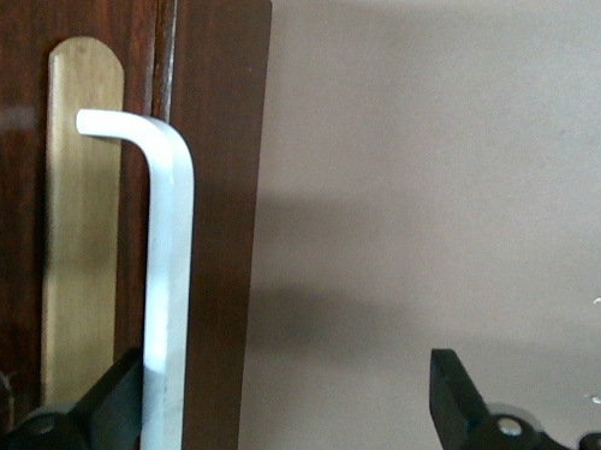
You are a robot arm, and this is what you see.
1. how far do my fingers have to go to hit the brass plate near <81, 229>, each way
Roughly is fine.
6 cm left, 5 cm up, 2 cm back.
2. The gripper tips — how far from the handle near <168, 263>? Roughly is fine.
~6 cm.
